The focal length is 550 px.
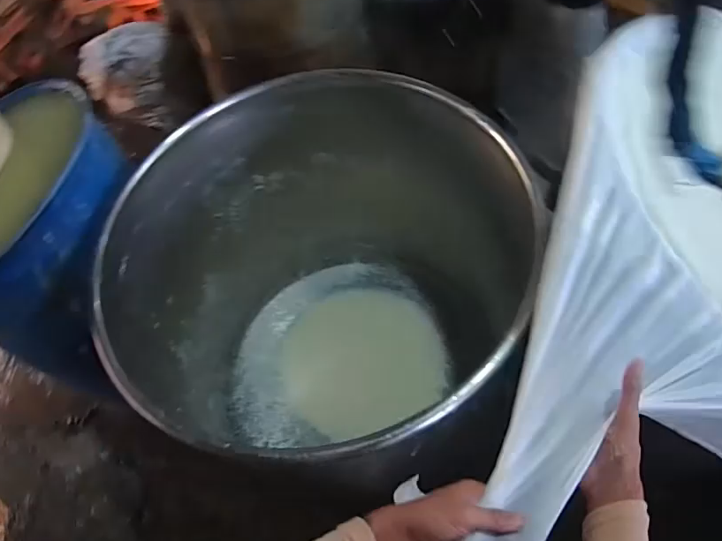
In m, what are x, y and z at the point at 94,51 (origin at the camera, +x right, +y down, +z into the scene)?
(-1.052, -0.892, 1.850)

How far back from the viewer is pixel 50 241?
905 mm

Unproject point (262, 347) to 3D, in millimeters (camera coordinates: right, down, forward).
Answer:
(-295, 229, 1598)

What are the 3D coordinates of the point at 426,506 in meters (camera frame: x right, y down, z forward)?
(0.063, 0.225, 0.483)

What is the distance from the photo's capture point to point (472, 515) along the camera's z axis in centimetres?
46.6

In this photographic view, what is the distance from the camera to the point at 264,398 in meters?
1.554

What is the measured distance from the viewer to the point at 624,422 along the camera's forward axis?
492 millimetres

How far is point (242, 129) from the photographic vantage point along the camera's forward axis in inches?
46.80

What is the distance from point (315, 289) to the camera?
5.492 feet

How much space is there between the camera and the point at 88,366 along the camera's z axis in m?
1.257

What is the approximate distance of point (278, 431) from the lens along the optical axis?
1.460 m

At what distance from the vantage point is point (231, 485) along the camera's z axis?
52.85 inches
